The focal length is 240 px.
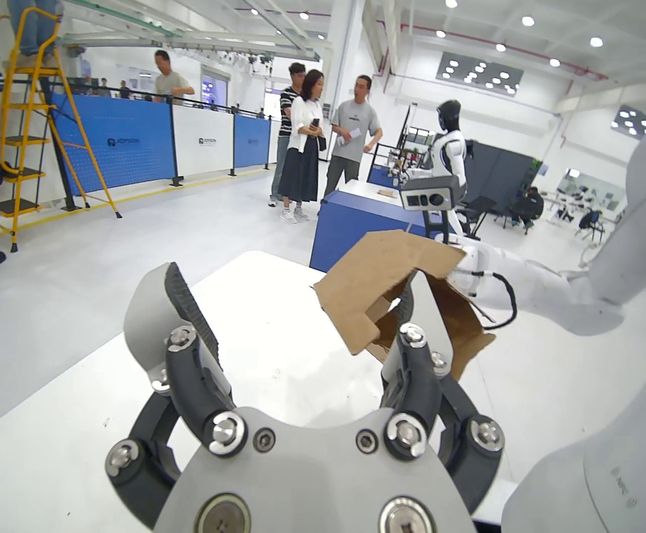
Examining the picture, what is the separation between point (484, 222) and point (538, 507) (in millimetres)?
5774

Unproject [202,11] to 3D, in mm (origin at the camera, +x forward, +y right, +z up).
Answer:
(4243, -2148, 5045)

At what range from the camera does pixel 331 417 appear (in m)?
0.403

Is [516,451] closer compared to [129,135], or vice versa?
[516,451]

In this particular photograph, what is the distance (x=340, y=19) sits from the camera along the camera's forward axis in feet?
14.425

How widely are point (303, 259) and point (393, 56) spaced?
5679 mm

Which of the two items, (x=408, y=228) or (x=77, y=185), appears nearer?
(x=408, y=228)

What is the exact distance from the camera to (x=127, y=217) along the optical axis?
91.94 inches

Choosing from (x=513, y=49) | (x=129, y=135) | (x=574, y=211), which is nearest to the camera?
(x=129, y=135)

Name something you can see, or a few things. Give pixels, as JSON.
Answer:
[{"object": "carton", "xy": [388, 273]}]

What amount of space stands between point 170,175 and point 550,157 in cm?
755.6

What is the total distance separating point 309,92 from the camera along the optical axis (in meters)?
2.343

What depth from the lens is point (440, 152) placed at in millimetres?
2113

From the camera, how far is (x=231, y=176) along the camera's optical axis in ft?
14.442

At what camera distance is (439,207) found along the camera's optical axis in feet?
0.989

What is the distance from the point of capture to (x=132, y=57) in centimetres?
373.0

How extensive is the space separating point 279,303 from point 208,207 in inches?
107.26

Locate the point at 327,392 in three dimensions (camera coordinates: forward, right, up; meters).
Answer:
(0.441, 0.026, -0.221)
